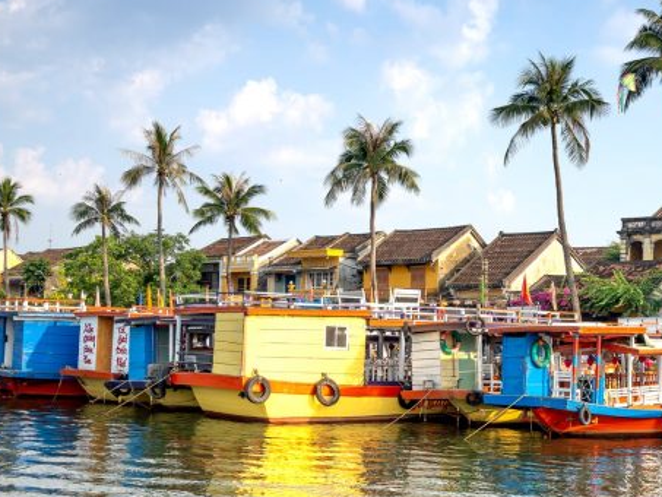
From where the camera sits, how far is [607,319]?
156 ft

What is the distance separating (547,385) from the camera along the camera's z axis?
2947 centimetres

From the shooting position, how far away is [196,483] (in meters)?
21.0

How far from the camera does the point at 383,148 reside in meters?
47.5

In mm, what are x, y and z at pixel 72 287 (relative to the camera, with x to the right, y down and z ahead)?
(-15616, 2492, 64354)

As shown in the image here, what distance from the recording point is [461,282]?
5467 centimetres

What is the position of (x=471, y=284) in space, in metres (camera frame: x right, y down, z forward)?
(7.67, 1.95, 53.96)

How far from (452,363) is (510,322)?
3136 mm

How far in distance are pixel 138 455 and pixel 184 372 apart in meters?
10.8

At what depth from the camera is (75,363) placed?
44.0 metres

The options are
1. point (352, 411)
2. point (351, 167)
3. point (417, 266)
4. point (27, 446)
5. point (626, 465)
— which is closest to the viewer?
point (626, 465)

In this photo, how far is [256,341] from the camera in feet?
106

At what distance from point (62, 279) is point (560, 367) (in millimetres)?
52099

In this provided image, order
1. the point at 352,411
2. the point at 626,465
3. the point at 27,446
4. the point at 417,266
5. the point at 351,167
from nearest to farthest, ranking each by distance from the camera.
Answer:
the point at 626,465, the point at 27,446, the point at 352,411, the point at 351,167, the point at 417,266

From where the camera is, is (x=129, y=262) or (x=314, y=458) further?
(x=129, y=262)

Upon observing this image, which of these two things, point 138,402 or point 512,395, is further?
point 138,402

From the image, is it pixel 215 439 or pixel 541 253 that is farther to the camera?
pixel 541 253

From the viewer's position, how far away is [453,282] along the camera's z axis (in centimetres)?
5514

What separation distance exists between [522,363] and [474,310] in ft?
29.3

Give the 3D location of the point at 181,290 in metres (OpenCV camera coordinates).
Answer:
(-8.93, 2.62, 62.98)

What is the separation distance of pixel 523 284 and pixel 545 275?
196 cm

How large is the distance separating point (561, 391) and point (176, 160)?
32690 millimetres

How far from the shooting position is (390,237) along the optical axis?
6126 centimetres
